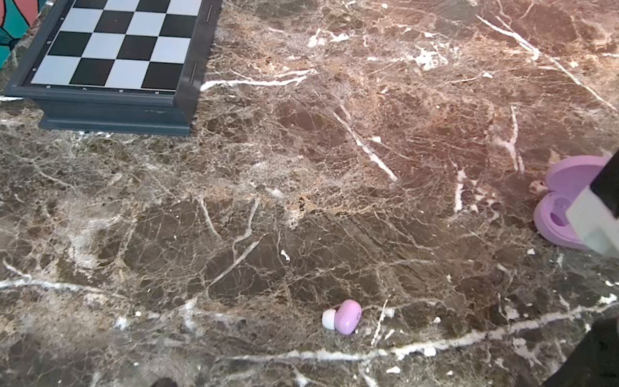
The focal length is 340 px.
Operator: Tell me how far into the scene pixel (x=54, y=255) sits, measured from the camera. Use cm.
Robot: Looks like 26.1 centimeters.
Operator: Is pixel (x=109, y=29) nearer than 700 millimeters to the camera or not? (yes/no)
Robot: yes
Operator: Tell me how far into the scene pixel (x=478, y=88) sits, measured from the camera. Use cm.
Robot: It's about 32.4 centimeters away.
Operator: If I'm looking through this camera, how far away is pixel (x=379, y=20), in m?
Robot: Somewhere near 0.369 meters.
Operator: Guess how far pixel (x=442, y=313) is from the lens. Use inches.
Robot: Its depth is about 9.1 inches.
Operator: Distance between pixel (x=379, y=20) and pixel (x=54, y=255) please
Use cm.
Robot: My estimate is 35.6 centimeters.
